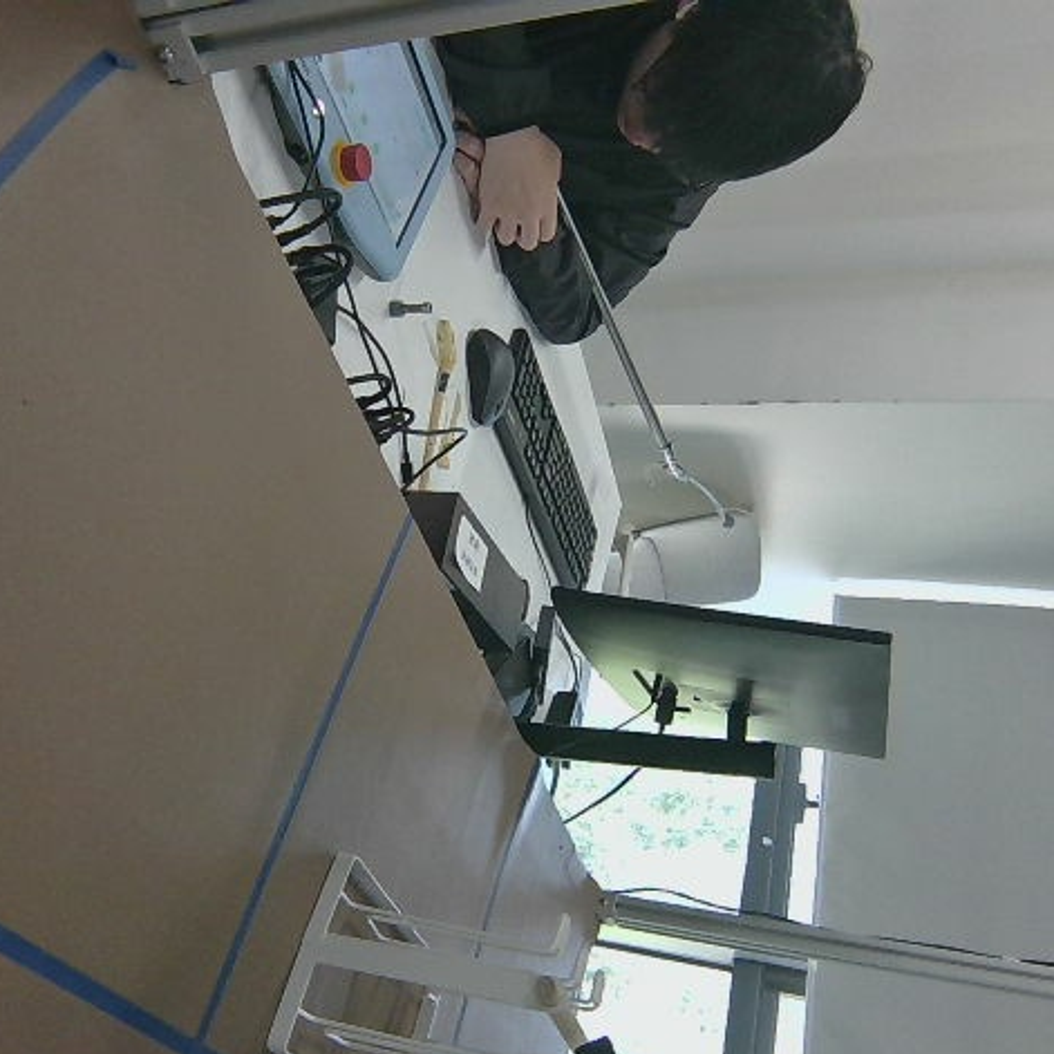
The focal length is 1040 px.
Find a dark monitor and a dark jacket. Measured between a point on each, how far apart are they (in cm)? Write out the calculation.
Dark monitor: pixel (811, 681), depth ≈ 104.1 cm
Dark jacket: pixel (522, 83), depth ≈ 103.1 cm
Difference in the image plane ≈ 66.0 cm
Depth difference = 104.1 - 103.1 = 1.0 cm
Straight-line distance = √(difference in the image plane² + depth difference²) = √(66.0² + 1.0²) = 66.0 cm
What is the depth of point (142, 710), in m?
0.531
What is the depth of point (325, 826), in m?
0.708
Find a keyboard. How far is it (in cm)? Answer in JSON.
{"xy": [531, 437], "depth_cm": 131.6}
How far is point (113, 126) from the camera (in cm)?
49.6
